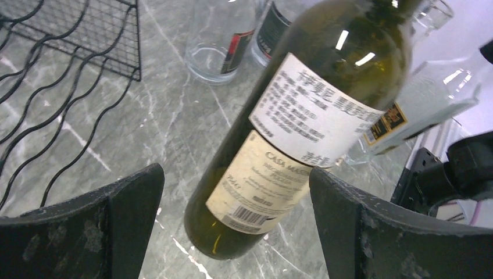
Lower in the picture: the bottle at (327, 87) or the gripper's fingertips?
The gripper's fingertips are lower in the picture.

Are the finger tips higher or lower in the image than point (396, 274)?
The finger tips are higher in the image.

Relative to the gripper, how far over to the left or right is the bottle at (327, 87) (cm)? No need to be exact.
5 centimeters to the right to line up with the bottle at (327, 87).

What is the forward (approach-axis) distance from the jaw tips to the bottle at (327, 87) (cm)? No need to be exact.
Around 2 centimeters to go.

